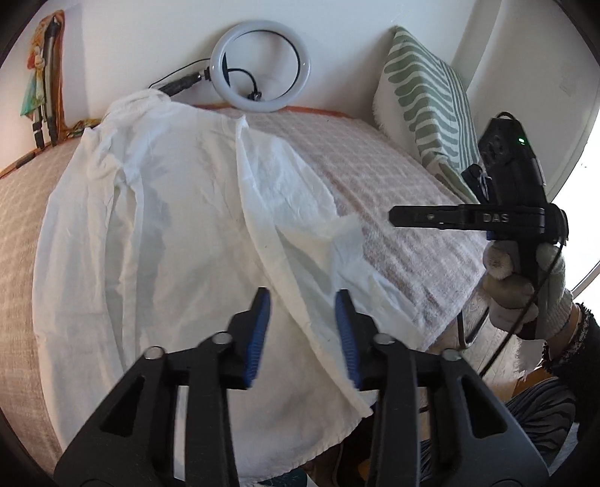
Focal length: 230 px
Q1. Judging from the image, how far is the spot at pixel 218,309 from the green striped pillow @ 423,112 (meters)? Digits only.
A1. 0.701

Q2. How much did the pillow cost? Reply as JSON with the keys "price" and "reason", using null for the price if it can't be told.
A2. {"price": null, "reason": "The photo doesn't show what the pillow cost, so I can't tell."}

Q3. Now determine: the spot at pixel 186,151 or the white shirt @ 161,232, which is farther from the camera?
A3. spot at pixel 186,151

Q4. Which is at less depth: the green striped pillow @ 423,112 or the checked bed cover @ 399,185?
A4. checked bed cover

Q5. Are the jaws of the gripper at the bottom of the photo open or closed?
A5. They are open.

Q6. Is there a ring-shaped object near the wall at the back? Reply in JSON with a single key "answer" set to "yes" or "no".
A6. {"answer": "yes"}

